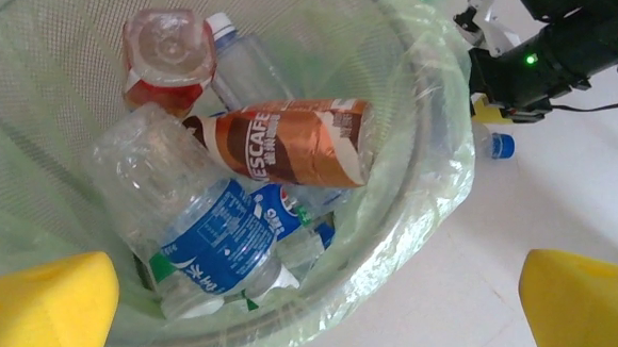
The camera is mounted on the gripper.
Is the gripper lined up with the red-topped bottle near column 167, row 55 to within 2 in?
no

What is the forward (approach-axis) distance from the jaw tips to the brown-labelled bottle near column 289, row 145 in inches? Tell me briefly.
Something like 6 in.

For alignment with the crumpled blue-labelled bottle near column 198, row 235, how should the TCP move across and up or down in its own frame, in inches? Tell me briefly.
Move 3 in to the left and 4 in down.

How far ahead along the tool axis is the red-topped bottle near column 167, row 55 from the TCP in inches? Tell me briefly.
The red-topped bottle near column 167, row 55: 8 in.

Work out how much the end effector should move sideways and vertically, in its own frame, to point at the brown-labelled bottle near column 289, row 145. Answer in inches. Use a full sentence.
The gripper should go 1 in to the left and 2 in down.

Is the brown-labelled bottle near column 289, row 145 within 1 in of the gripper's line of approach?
no

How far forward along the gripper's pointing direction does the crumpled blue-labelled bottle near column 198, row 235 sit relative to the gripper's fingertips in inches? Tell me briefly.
5 in ahead.

